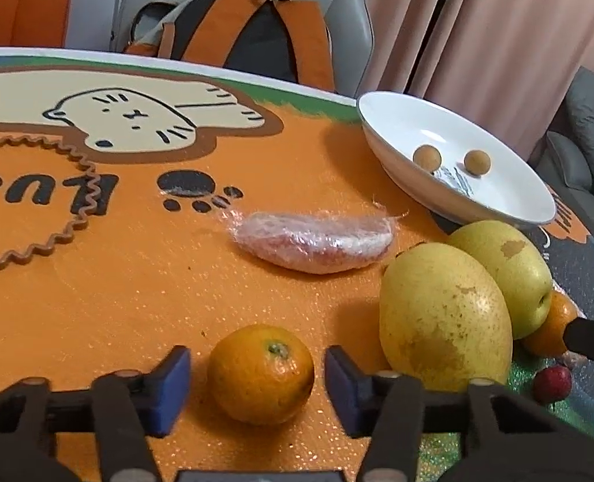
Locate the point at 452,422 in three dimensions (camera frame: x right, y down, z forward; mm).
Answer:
(38, 43, 92)

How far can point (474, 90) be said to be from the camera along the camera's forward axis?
1.60 meters

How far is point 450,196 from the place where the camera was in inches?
11.19

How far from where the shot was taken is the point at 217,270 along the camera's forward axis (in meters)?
0.21

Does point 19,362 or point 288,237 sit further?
point 288,237

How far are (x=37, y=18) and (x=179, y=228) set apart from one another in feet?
2.66

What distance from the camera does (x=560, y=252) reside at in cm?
36.4

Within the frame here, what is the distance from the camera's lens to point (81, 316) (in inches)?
6.55

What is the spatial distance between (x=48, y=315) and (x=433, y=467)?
0.18 meters

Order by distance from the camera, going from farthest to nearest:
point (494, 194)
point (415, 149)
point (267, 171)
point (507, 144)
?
point (507, 144)
point (494, 194)
point (415, 149)
point (267, 171)

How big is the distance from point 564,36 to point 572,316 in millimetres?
1880

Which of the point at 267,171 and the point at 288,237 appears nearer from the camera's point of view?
the point at 288,237

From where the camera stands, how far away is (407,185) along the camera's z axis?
1.035 feet

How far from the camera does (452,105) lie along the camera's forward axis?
163.1 centimetres

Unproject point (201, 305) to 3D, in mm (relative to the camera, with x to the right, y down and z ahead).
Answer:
(-44, 30, 193)

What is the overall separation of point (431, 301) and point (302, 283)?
0.08m

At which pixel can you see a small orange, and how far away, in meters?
[262, 374], 0.134 meters

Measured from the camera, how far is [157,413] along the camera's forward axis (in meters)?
0.10
